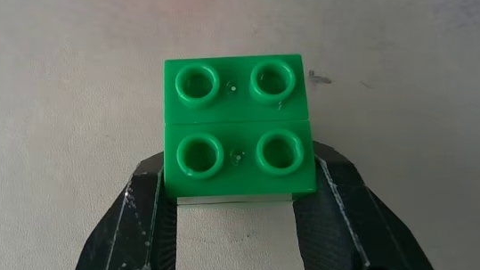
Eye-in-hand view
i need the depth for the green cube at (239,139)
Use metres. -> 0.081 metres
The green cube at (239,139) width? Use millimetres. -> 33 millimetres
